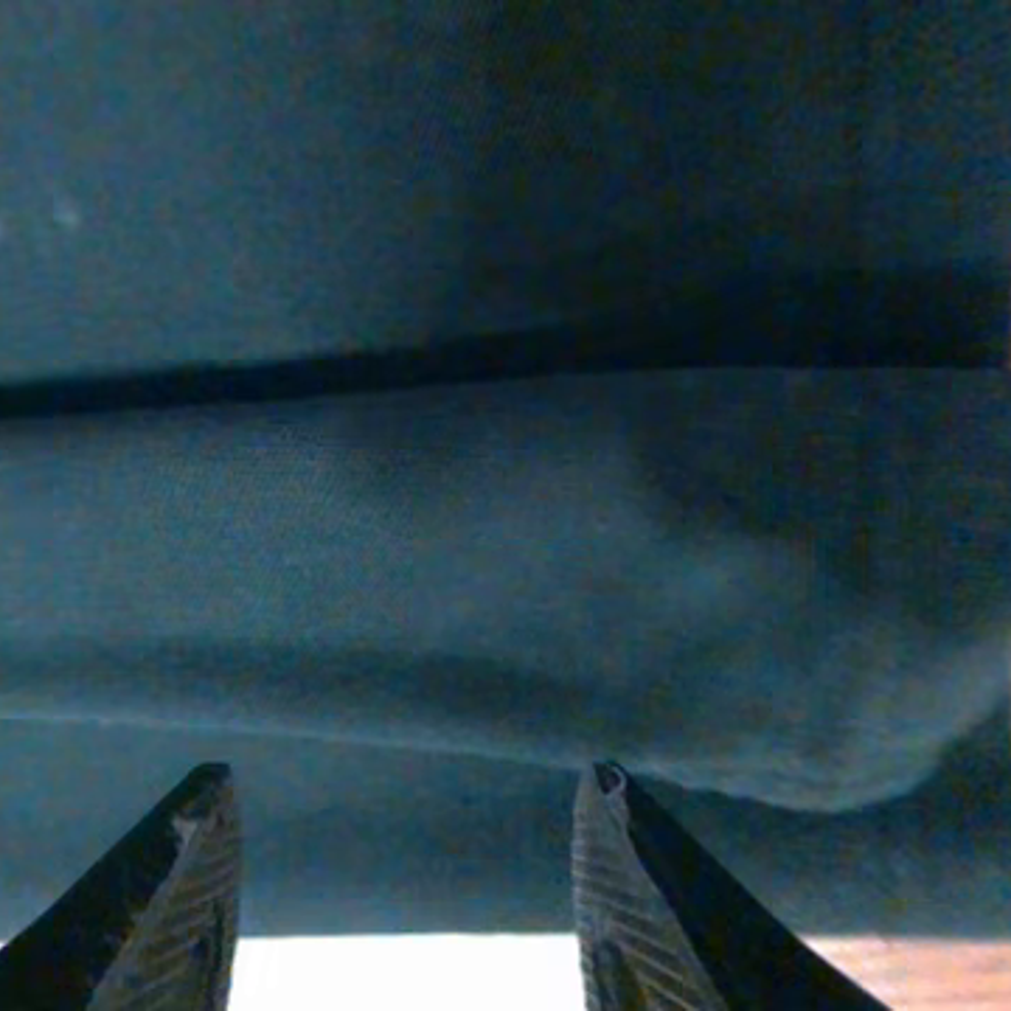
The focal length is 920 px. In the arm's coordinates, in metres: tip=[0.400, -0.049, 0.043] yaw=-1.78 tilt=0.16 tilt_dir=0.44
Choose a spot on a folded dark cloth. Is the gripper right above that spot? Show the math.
Folded dark cloth: pixel (304, 565)
Spot straight below the gripper: (435, 636)
Error right in the image ≈ -0.020 m
Error up in the image ≈ 0.011 m
Image right, in the arm's axes = (cos(yaw), sin(yaw)) = (cos(-1.78), sin(-1.78)) = (-0.208, -0.978)
Image up, in the arm's axes = (-sin(yaw), cos(yaw)) = (0.978, -0.208)
Move = error right × image right + error up × image up = -0.020 × (-0.208, -0.978) + 0.011 × (0.978, -0.208) = (0.015, 0.017) m
Target = tip + move = (0.400, -0.049) + (0.015, 0.017) = (0.415, -0.032) m
Distance to move = √(0.015² + 0.017²) = 0.023 m
Lined up (within 0.02 m)? 0.023 ≥ 0.02, so no
